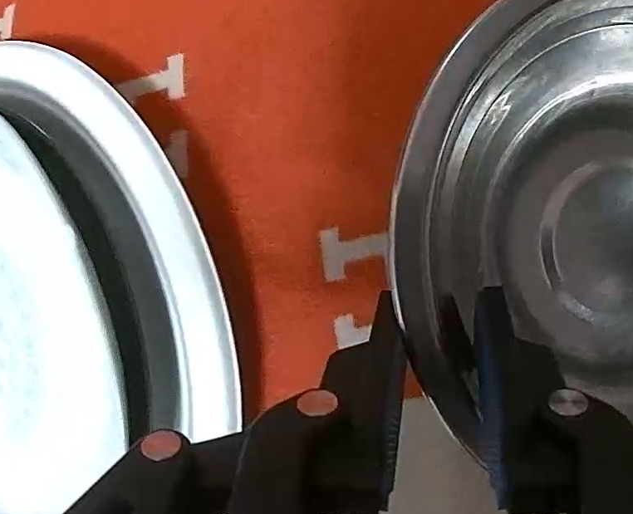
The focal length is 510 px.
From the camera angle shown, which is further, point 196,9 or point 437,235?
point 196,9

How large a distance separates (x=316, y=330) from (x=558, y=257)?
80 millimetres

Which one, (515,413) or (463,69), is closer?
(515,413)

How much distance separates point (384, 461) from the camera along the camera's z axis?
76 mm

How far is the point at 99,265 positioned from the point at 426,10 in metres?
0.135

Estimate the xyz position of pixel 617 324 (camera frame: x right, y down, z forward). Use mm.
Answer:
(95, 25, 144)

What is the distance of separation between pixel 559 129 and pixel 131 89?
147mm

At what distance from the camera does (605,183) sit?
141 mm

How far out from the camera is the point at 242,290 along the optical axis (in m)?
0.168

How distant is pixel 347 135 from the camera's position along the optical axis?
0.162 metres

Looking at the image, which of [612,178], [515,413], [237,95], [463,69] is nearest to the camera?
[515,413]

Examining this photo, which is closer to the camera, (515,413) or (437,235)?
(515,413)

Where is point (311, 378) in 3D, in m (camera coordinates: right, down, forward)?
(-0.003, 0.040, 0.166)

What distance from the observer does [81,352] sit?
0.166 metres

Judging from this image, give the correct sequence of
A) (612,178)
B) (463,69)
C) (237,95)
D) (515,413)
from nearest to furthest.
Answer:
(515,413), (463,69), (612,178), (237,95)

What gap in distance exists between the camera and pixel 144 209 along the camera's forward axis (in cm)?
15.2

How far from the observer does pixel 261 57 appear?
0.165 m

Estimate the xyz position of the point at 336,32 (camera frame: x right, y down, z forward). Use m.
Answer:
(0.005, -0.075, 0.162)

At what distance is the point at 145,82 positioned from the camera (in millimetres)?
171

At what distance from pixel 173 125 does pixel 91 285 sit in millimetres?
66

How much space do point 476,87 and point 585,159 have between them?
5.9 cm

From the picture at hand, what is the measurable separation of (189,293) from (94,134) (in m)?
0.060

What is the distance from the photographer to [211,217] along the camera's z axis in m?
0.169
